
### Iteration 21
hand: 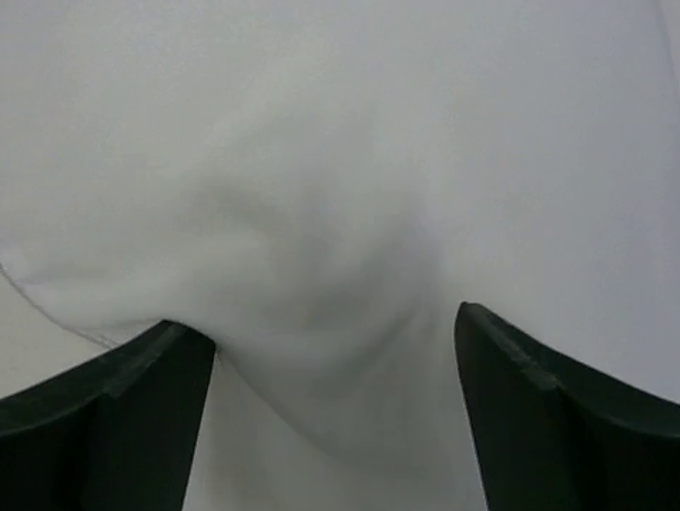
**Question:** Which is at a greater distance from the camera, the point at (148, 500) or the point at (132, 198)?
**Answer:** The point at (132, 198).

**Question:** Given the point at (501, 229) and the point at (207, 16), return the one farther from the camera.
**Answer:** The point at (501, 229).

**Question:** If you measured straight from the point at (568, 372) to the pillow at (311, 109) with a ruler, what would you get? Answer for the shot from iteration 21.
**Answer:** 9.5 cm.


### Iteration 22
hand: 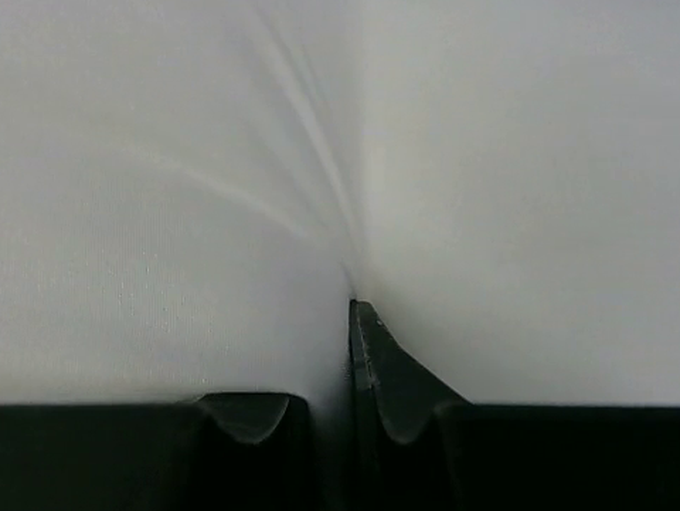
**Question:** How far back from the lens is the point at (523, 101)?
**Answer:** 20.7 cm.

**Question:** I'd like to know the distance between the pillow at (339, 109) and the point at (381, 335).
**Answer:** 10.0 cm.

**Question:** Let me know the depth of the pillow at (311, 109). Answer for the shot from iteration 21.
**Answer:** 15.1 cm.

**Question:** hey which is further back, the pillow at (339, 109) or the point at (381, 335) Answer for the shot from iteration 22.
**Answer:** The pillow at (339, 109).

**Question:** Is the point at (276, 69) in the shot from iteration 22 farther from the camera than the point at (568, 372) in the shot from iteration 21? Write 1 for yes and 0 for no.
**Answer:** 1

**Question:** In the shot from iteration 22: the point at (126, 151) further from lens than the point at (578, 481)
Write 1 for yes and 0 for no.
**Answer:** 1

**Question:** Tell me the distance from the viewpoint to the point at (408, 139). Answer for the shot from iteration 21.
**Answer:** 16.0 cm.

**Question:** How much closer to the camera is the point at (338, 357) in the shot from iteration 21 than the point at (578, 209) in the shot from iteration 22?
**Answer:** 4.8 cm.

